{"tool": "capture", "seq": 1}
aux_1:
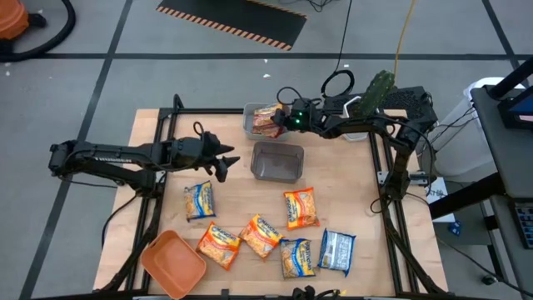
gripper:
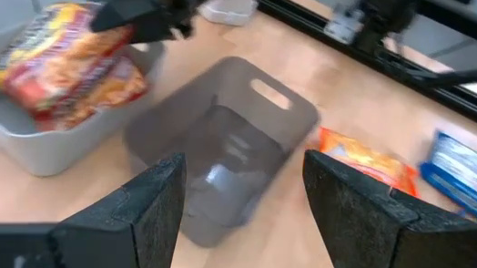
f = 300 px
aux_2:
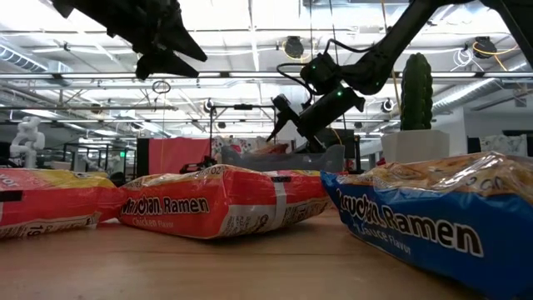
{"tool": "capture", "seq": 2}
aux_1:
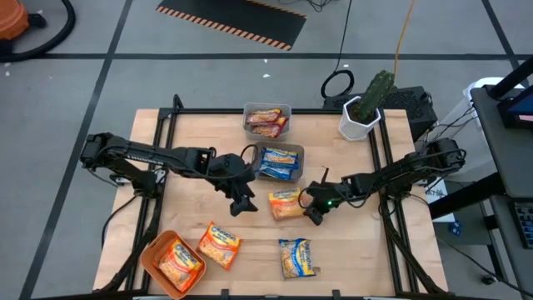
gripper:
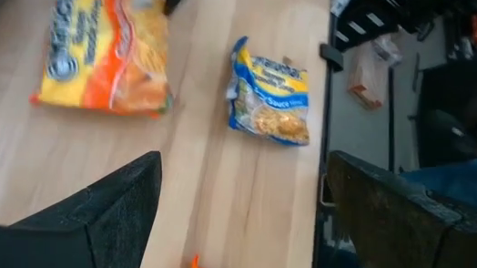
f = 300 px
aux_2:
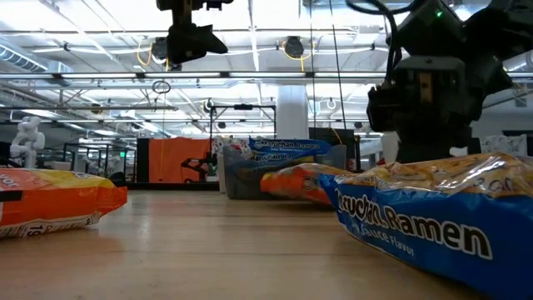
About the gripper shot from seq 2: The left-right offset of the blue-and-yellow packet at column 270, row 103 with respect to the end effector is 4.9 centimeters right.
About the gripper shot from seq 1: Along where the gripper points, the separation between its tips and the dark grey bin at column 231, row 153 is 24.0 centimeters.
